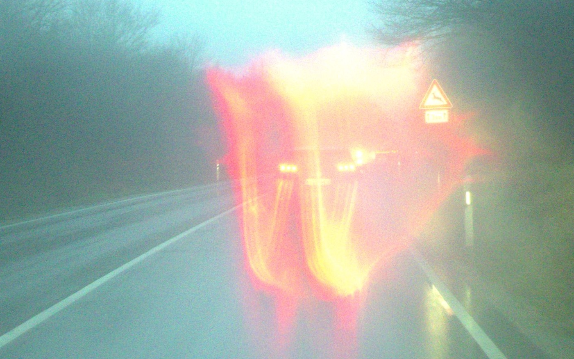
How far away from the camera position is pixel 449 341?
116 ft

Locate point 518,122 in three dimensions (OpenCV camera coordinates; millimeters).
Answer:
(5812, -1421, 35131)

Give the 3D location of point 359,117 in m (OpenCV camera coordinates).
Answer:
(1.85, -1.56, 35.51)

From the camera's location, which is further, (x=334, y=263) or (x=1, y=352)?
(x=334, y=263)

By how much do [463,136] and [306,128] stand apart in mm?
9952

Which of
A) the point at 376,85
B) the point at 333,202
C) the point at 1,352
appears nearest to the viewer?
the point at 1,352

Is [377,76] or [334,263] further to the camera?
[377,76]

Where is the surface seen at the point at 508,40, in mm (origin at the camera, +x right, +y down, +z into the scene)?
(5534, -3469, 35010)

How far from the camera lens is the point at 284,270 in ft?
85.3

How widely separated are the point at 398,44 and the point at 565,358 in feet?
82.1

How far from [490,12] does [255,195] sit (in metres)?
11.4

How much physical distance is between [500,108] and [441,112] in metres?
1.49

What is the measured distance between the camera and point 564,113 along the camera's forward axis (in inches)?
1374

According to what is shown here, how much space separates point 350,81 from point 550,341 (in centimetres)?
2417

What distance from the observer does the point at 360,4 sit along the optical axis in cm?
3518

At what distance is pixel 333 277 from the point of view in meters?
26.1

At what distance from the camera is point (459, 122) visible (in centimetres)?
3526

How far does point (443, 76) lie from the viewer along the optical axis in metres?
35.3

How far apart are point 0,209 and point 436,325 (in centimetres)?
1120

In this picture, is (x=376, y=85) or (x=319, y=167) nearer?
(x=319, y=167)

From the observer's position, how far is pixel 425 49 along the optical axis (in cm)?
3521

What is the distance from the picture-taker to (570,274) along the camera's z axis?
1675cm

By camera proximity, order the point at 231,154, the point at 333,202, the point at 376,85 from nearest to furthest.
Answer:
the point at 333,202, the point at 376,85, the point at 231,154
